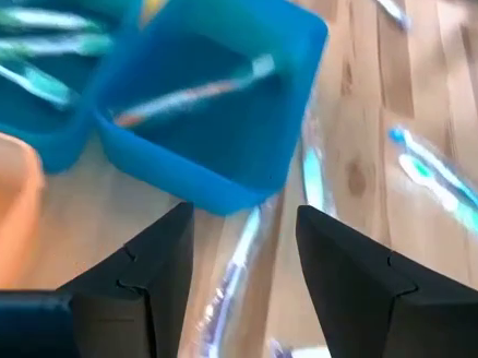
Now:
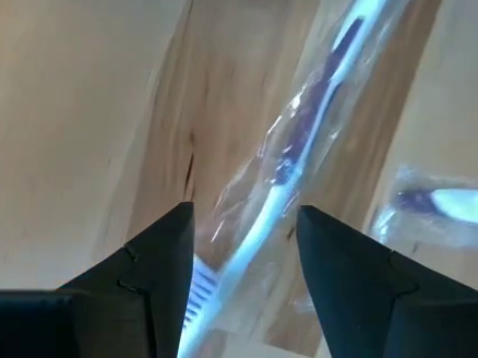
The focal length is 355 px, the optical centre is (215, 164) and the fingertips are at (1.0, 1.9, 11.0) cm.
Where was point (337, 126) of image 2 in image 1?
[233, 320]
